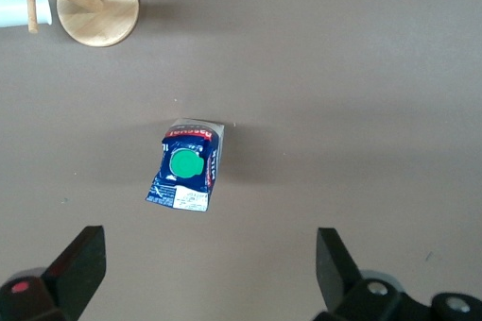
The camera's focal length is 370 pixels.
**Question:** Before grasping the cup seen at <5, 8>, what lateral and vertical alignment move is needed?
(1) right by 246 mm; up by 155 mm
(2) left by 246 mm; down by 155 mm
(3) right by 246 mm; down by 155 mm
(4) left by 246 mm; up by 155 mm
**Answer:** (4) left by 246 mm; up by 155 mm

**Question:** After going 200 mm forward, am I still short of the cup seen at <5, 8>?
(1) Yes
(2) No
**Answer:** (1) Yes

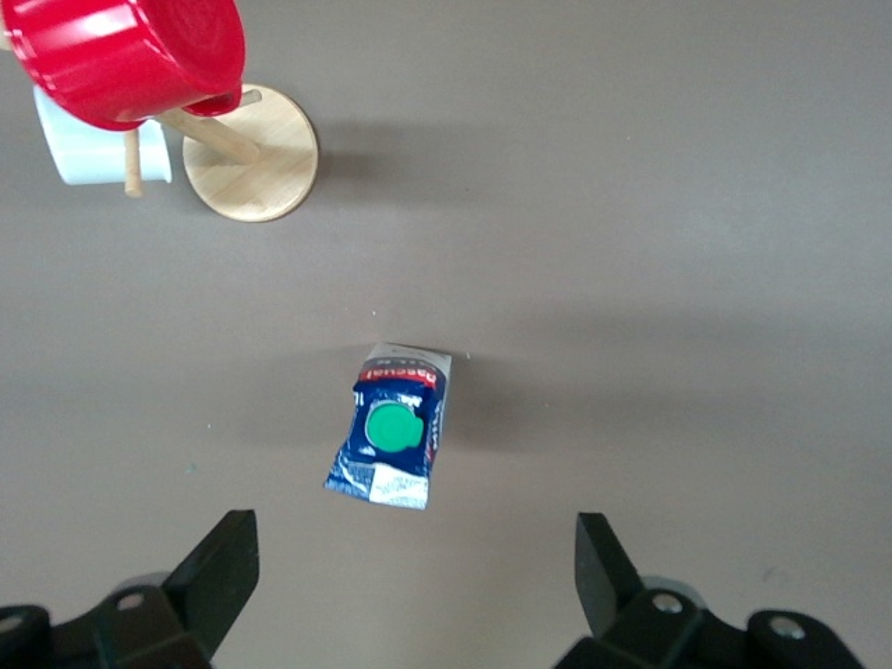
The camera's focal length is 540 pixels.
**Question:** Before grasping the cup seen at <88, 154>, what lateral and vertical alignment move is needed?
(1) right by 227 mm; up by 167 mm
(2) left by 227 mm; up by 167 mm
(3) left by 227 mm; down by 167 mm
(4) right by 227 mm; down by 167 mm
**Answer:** (2) left by 227 mm; up by 167 mm

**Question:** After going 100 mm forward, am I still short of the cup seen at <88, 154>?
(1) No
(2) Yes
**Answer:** (2) Yes

